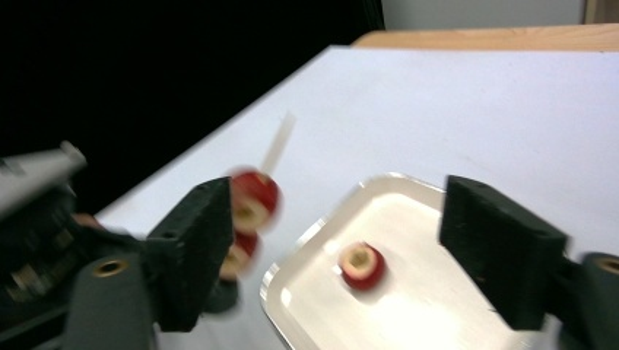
Prompt: Estimate the camera's range to the spot at pixel column 187, row 250. Tell me briefly.
Response: Close to 6.8 centimeters.

Prompt: distance from camera to the spot at pixel column 583, row 180? Answer in a sentence.
Response: That's 21.3 centimeters.

Prompt: how far away is the skewer at column 275, row 143 from the camera in this shot
Tell me briefly.
Response: 42.6 centimeters from the camera.

Prompt: Which is closer: the spot at pixel column 368, row 293, the spot at pixel column 139, row 269? Answer in a sentence.
Response: Pretty sure it's the spot at pixel column 139, row 269.

